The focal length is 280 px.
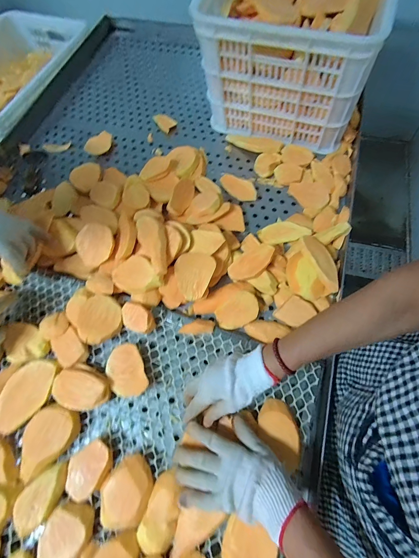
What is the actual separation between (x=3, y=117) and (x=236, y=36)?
683 millimetres

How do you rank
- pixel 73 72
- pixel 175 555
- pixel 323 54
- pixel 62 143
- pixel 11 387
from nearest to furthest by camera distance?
pixel 175 555, pixel 323 54, pixel 11 387, pixel 62 143, pixel 73 72

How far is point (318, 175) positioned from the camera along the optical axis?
0.62m

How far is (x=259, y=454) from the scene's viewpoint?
399mm

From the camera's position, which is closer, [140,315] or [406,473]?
[406,473]

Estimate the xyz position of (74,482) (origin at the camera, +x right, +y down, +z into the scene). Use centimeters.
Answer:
(-20.2, 30.5, 46.0)

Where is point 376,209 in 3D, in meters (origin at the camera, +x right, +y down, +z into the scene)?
(0.902, -0.377, 1.408)

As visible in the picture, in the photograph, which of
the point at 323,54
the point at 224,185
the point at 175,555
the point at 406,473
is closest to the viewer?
the point at 406,473

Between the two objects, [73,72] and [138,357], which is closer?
[138,357]

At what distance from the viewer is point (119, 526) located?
0.43 meters

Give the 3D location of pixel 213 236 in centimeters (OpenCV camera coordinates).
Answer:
(1.0, -9.0, 56.2)

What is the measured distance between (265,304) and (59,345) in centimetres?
38.8

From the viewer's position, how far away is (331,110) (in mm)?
544

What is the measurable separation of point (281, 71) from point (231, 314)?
1.611ft

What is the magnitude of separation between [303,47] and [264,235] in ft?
1.13

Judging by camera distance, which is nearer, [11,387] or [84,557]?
[84,557]

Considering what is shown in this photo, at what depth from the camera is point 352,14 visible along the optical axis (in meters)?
0.52

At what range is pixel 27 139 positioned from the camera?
768mm

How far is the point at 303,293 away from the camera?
1.748 ft

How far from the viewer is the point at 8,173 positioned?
72.5 centimetres

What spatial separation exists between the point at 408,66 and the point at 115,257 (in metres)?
1.31

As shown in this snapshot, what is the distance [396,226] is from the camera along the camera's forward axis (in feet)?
4.52

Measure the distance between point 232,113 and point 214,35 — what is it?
179mm
